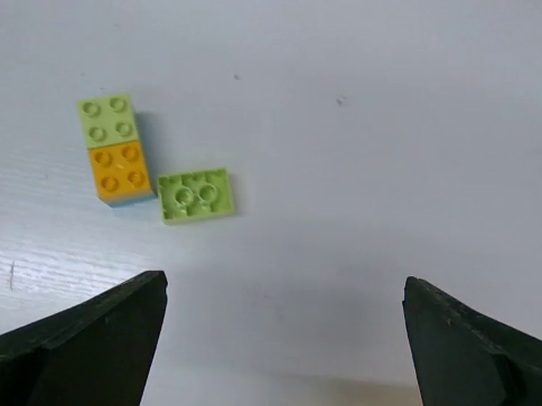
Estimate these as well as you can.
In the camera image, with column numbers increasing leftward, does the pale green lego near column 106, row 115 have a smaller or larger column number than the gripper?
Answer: larger
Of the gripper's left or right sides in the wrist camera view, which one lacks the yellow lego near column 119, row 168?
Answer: right
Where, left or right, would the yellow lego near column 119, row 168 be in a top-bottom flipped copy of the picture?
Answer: left
